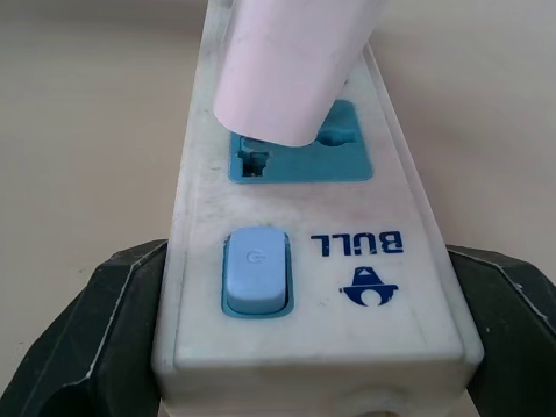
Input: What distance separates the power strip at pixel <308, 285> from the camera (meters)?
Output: 0.082 m
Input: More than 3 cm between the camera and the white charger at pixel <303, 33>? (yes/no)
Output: Yes
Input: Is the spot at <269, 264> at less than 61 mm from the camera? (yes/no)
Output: No
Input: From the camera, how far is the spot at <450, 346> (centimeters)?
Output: 7.3 cm
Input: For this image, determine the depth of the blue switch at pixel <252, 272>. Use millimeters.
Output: 80 mm
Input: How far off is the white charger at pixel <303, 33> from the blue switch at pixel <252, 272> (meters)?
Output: 0.042 m
